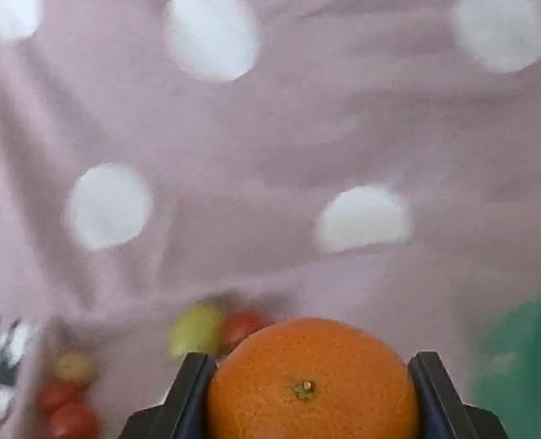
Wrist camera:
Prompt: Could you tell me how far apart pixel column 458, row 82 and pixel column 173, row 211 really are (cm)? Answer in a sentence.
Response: The distance of pixel column 458, row 82 from pixel column 173, row 211 is about 22.9 cm.

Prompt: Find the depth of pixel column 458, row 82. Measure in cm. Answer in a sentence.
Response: The z-distance from the camera to pixel column 458, row 82 is 32.4 cm.

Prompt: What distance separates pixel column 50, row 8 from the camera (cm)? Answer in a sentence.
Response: The camera sees pixel column 50, row 8 at a depth of 36.4 cm.

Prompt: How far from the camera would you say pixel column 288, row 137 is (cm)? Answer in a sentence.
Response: The estimated depth of pixel column 288, row 137 from the camera is 36.7 cm.

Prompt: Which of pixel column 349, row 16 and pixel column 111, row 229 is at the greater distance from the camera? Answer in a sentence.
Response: Seen from the camera, of pixel column 349, row 16 and pixel column 111, row 229 the further one is pixel column 111, row 229.

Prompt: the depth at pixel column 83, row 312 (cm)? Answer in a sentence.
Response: Relative to the camera, pixel column 83, row 312 sits at a depth of 35.9 cm.

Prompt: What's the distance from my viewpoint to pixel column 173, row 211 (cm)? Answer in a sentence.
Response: The estimated depth of pixel column 173, row 211 from the camera is 39.5 cm.

